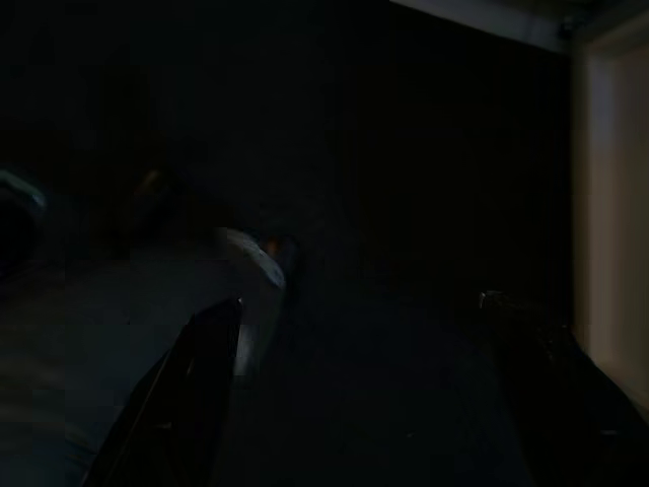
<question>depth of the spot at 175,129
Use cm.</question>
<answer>Depth: 65.0 cm.</answer>
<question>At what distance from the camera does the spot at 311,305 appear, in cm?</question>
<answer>The depth is 69.1 cm.</answer>
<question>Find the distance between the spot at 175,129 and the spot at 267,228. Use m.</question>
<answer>0.215 m or so.</answer>
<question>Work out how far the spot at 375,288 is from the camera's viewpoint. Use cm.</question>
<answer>Maybe 71.0 cm.</answer>
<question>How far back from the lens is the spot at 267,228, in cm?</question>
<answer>Around 67.1 cm.</answer>
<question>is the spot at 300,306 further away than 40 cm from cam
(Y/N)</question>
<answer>Y</answer>
